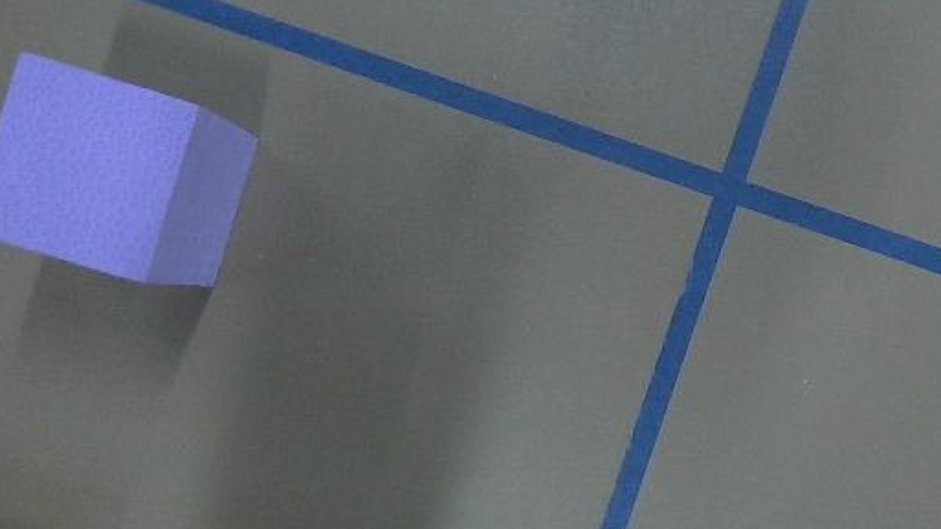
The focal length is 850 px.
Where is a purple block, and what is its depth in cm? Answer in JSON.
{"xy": [109, 175], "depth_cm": 27.2}
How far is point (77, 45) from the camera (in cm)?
33.2
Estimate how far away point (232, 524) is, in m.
0.331
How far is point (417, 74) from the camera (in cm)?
33.5
